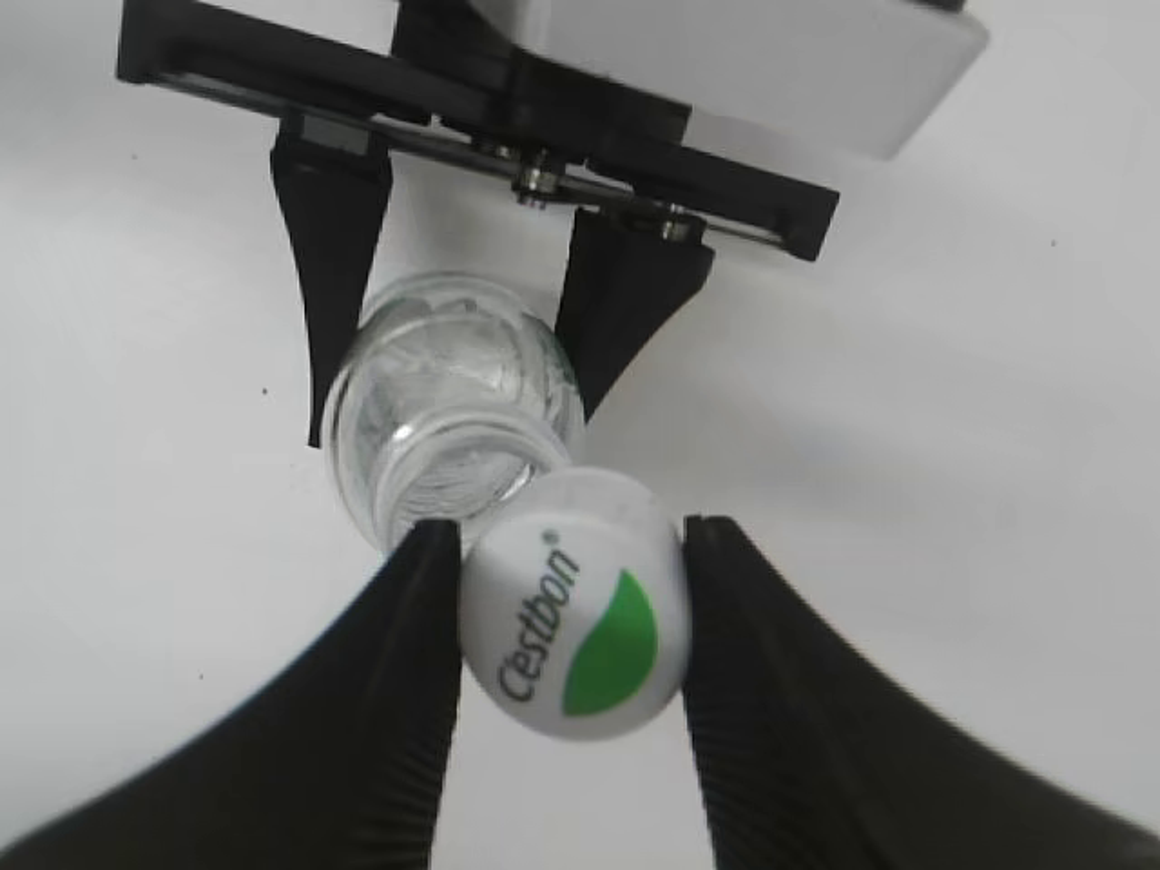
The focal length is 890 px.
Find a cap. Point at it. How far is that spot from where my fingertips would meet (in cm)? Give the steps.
Where the fingertips would meet: at (575, 588), depth ~ 12.1 cm
Cap: at (571, 602), depth ~ 11.0 cm
Forward = object depth - fingertip depth = 11.0 - 12.1 = -1.1 cm
Right of the fingertips ~ 0.0 cm
Down from the fingertips ~ -0.1 cm
Distance = sqrt(forward**2 + right**2 + down**2) = sqrt((-1.1)**2 + 0.0**2 + (-0.1)**2) = 1.1 cm
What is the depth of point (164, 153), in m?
0.28
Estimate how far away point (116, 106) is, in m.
0.27
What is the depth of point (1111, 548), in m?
0.36
